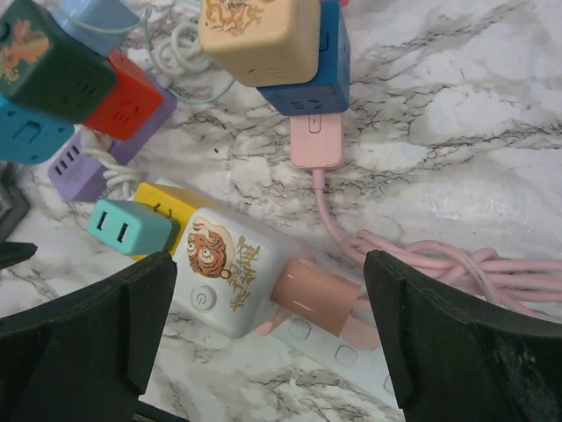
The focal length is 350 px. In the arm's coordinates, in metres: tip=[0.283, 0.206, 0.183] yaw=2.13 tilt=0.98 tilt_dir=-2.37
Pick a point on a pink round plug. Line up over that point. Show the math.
Pink round plug: at (313, 295)
Spot straight below the gripper: (293, 254)
Gap right in the image ≈ 0.010 m
Gap up in the image ≈ -0.022 m
Image right, in the arm's axes = (cos(yaw), sin(yaw)) = (cos(2.13), sin(2.13)) = (-0.531, 0.848)
Image up, in the arm's axes = (-sin(yaw), cos(yaw)) = (-0.848, -0.531)
Move = gap right × image right + gap up × image up = 0.010 × (-0.531, 0.848) + (-0.022) × (-0.848, -0.531) = (0.013, 0.020) m
Target = tip + move = (0.283, 0.206) + (0.013, 0.020) = (0.296, 0.226) m
Length of the move = √(0.013² + 0.020²) = 0.024 m
Lined up before the move (within 0.02 m)? 0.024 ≥ 0.02, so no
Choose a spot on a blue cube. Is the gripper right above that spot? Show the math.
Blue cube: at (321, 81)
Spot straight below the gripper: (293, 254)
Gap right in the image ≈ 0.010 m
Gap up in the image ≈ 0.113 m
Image right, in the arm's axes = (cos(yaw), sin(yaw)) = (cos(2.13), sin(2.13)) = (-0.531, 0.848)
Image up, in the arm's axes = (-sin(yaw), cos(yaw)) = (-0.848, -0.531)
Move = gap right × image right + gap up × image up = 0.010 × (-0.531, 0.848) + 0.113 × (-0.848, -0.531) = (-0.101, -0.052) m
Target = tip + move = (0.283, 0.206) + (-0.101, -0.052) = (0.182, 0.154) m
Length of the move = √((-0.101)² + (-0.052)²) = 0.114 m
Lined up (within 0.02 m)? 0.114 ≥ 0.02, so no
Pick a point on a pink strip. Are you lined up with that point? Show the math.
Pink strip: at (315, 140)
Spot straight below the gripper: (293, 254)
Gap right in the image ≈ -0.008 m, ignoring height (the point only appears right of the landing spot because of the viewpoint)
Gap up in the image ≈ 0.091 m
Image right, in the arm's axes = (cos(yaw), sin(yaw)) = (cos(2.13), sin(2.13)) = (-0.531, 0.848)
Image up, in the arm's axes = (-sin(yaw), cos(yaw)) = (-0.848, -0.531)
Move = gap right × image right + gap up × image up = -0.008 × (-0.531, 0.848) + 0.091 × (-0.848, -0.531) = (-0.073, -0.055) m
Target = tip + move = (0.283, 0.206) + (-0.073, -0.055) = (0.210, 0.151) m
Length of the move = √((-0.073)² + (-0.055)²) = 0.091 m
Lined up (within 0.02 m)? 0.091 ≥ 0.02, so no
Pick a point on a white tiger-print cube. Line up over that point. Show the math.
White tiger-print cube: at (224, 267)
Spot straight below the gripper: (293, 254)
Gap right in the image ≈ -0.033 m
Gap up in the image ≈ -0.005 m
Image right, in the arm's axes = (cos(yaw), sin(yaw)) = (cos(2.13), sin(2.13)) = (-0.531, 0.848)
Image up, in the arm's axes = (-sin(yaw), cos(yaw)) = (-0.848, -0.531)
Move = gap right × image right + gap up × image up = -0.033 × (-0.531, 0.848) + (-0.005) × (-0.848, -0.531) = (0.022, -0.025) m
Target = tip + move = (0.283, 0.206) + (0.022, -0.025) = (0.305, 0.181) m
Length of the move = √(0.022² + (-0.025)²) = 0.033 m
Lined up before the move (within 0.02 m)? 0.033 ≥ 0.02, so no
